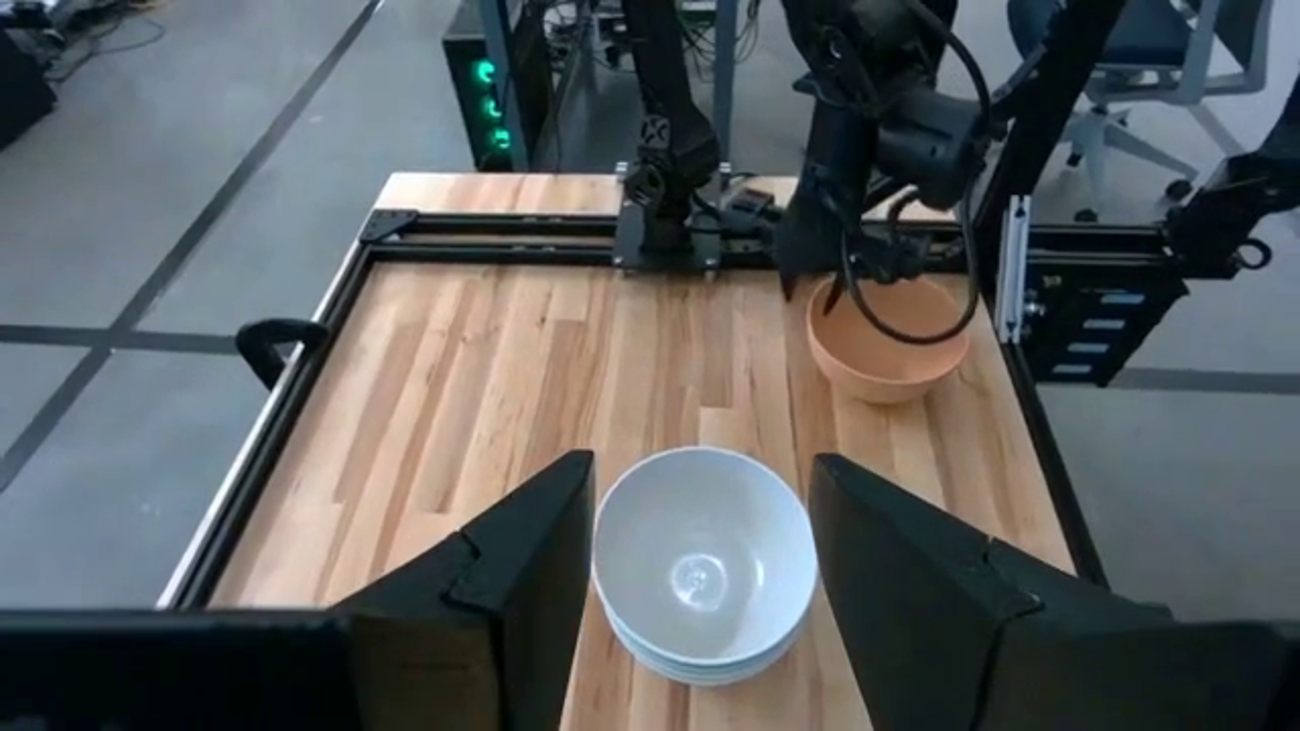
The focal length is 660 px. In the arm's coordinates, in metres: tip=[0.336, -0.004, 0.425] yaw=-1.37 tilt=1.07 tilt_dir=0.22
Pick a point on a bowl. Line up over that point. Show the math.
Bowl: pixel (701, 545)
Going straight down, the gripper lands: below the image
Error right in the image ≈ 0.008 m
Error up in the image ≈ 0.169 m
Image right, in the arm's axes = (cos(yaw), sin(yaw)) = (cos(-1.37), sin(-1.37)) = (0.199, -0.980)
Image up, in the arm's axes = (-sin(yaw), cos(yaw)) = (0.980, 0.199)
Move = error right × image right + error up × image up = 0.008 × (0.199, -0.980) + 0.169 × (0.980, 0.199) = (0.167, 0.026) m
Target = tip + move = (0.336, -0.004) + (0.167, 0.026) = (0.503, 0.022) m
Distance to move = √(0.167² + 0.026²) = 0.169 m
Lined up already (within 0.02 m)? 0.169 ≥ 0.02, so no
